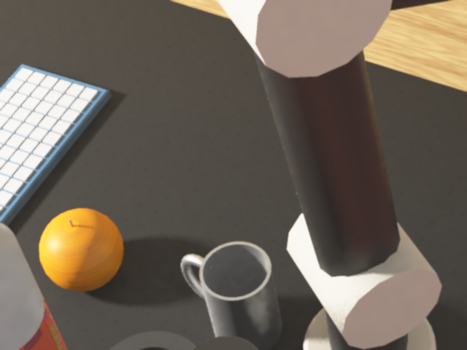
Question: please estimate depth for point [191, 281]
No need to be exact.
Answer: around 42 inches

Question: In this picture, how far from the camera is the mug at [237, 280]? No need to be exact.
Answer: around 42 inches

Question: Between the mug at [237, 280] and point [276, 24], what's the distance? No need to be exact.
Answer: around 19 inches

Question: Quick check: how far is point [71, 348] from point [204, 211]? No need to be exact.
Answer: around 8 inches

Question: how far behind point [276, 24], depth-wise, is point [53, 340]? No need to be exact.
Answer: around 13 inches

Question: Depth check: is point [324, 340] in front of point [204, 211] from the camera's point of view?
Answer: yes

